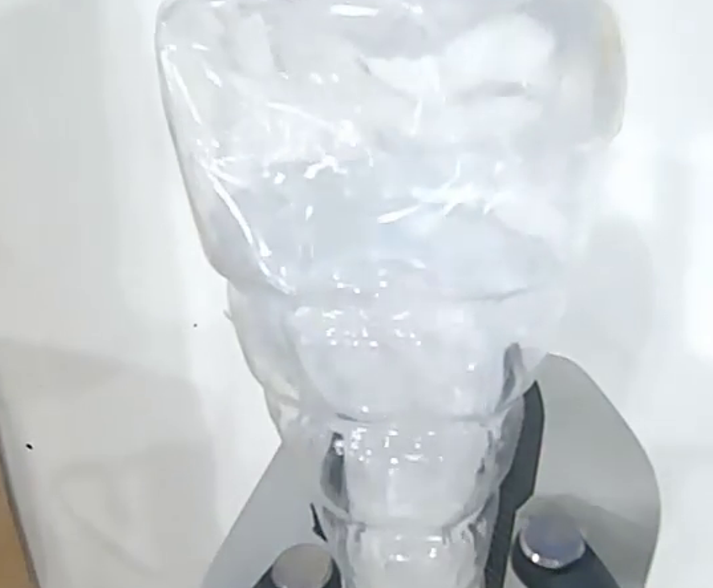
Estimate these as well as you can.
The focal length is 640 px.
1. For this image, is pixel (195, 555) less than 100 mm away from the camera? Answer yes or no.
No.
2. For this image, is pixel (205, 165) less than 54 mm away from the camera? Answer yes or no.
No.
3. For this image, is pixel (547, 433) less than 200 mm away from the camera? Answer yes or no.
Yes.
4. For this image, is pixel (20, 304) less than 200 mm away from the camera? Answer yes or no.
No.
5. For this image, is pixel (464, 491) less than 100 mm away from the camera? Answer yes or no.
Yes.
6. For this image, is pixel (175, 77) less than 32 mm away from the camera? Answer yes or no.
No.
